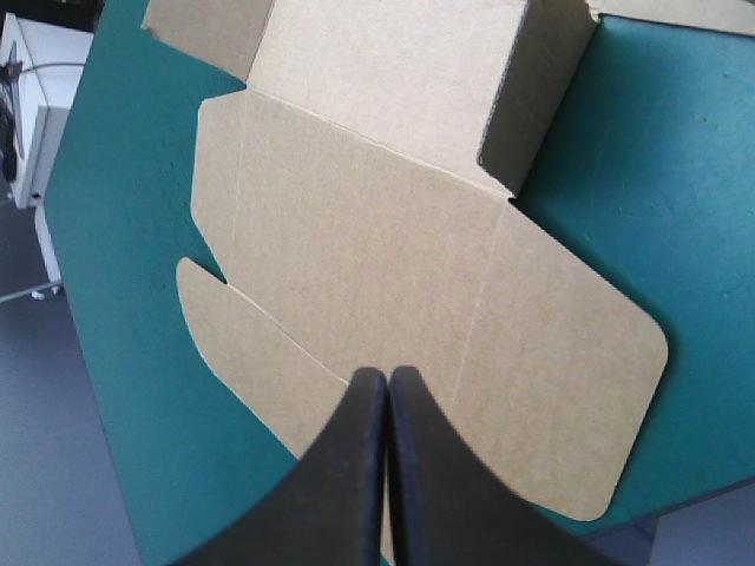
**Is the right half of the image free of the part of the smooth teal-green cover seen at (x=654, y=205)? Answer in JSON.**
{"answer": "no"}

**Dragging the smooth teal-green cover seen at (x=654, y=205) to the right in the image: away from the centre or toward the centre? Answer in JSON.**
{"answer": "away from the centre"}

